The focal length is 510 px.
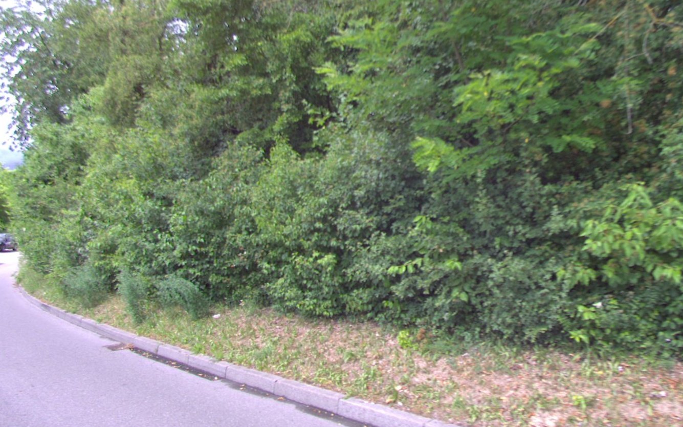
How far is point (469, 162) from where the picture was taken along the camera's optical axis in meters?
4.25

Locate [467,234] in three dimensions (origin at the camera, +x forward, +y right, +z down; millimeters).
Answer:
(4738, 1193, 192)

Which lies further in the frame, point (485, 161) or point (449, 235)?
point (449, 235)

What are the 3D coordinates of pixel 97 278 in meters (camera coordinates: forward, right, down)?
(11.44, -5.22, 1.39)

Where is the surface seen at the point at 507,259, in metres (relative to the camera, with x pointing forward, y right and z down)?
(4.64, 1.55, 0.41)

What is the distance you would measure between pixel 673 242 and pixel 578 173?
1080 millimetres

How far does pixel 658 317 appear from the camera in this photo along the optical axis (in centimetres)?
387

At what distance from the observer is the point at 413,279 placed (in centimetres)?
528

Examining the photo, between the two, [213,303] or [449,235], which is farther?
[213,303]

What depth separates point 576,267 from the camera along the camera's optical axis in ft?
13.5

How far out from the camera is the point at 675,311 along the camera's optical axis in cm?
371

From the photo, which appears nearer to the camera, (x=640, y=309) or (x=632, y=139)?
(x=640, y=309)

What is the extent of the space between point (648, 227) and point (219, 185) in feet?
17.8

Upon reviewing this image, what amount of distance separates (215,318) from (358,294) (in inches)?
117

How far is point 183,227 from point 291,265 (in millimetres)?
2162

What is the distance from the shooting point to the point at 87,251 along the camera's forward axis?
1187cm

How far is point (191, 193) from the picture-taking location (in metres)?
7.97

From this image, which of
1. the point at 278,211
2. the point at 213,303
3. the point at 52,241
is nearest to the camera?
the point at 278,211

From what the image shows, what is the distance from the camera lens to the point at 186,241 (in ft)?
27.7

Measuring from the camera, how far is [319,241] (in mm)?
6007

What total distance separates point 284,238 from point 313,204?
82 cm

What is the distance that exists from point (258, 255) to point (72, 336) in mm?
4972

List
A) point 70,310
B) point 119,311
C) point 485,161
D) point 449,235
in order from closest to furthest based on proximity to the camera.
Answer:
1. point 485,161
2. point 449,235
3. point 119,311
4. point 70,310
